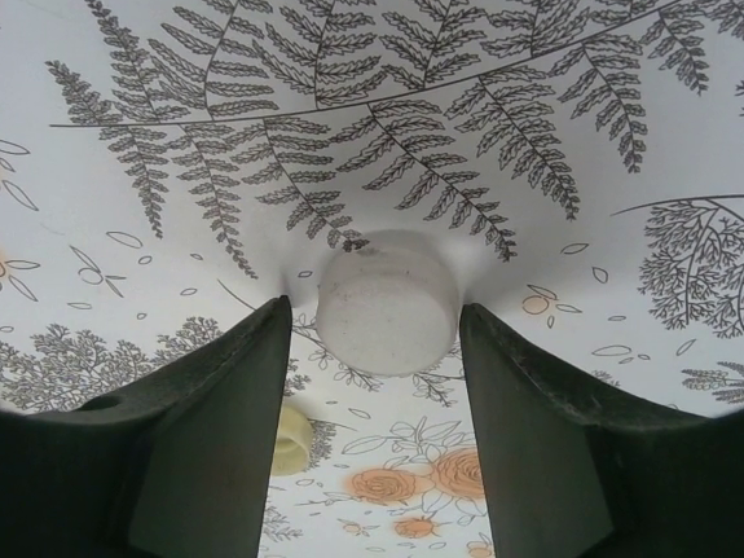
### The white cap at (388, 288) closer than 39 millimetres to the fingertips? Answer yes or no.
Yes

